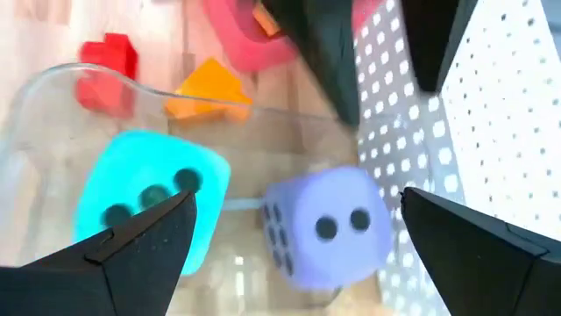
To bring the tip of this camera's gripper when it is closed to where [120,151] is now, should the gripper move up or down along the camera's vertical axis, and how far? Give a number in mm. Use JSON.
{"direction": "up", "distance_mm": 22}

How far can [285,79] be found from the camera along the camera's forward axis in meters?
0.311

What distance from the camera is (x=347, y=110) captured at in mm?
131

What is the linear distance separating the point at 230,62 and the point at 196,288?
21.7 cm

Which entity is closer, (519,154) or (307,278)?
(307,278)

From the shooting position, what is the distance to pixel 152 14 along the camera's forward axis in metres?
0.283

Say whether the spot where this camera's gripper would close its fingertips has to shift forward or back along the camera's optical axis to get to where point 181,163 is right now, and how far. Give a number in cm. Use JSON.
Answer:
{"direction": "forward", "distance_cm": 7.1}

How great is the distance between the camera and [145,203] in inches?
6.64

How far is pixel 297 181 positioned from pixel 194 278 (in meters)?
0.127

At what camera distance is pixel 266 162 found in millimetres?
285

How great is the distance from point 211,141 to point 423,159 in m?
0.186

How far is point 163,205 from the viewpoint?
9.0cm

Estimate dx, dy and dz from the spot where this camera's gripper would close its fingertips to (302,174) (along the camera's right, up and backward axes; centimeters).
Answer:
(1.4, 0.1, -18.4)

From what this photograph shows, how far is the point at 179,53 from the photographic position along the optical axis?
283 mm

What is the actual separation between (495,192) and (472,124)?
0.265 ft

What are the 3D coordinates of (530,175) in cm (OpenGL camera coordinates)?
(24.6, -1.8, -27.6)

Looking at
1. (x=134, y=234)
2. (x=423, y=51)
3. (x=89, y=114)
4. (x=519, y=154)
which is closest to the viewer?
(x=134, y=234)

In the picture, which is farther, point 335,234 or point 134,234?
point 335,234

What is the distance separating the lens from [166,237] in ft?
0.271

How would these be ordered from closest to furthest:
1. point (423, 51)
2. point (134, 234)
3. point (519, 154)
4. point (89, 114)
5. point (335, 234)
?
point (134, 234), point (423, 51), point (335, 234), point (89, 114), point (519, 154)

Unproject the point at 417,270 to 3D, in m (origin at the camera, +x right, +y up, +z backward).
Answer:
(0.116, -0.095, -0.237)

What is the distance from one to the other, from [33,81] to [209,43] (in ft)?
0.576

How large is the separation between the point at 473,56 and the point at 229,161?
30.1cm

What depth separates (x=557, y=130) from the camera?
254 mm

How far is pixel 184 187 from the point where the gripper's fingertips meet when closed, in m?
0.097

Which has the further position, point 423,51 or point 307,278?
point 307,278

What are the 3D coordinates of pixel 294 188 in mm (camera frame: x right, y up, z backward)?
(11, -22, -205)
